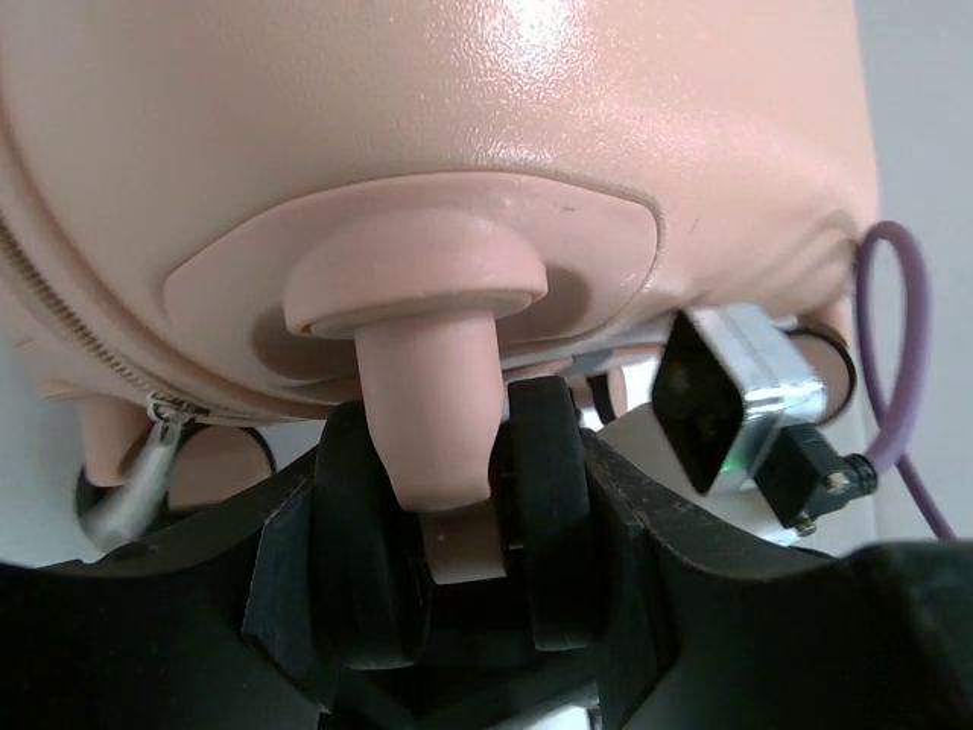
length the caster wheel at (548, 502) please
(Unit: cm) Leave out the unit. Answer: 4.8
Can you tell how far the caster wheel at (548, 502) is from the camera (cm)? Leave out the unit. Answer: 10.1
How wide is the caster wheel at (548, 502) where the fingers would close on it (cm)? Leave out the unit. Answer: 1.2
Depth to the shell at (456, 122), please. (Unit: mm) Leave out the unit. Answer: 84
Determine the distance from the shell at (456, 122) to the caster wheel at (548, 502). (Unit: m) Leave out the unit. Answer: 0.062
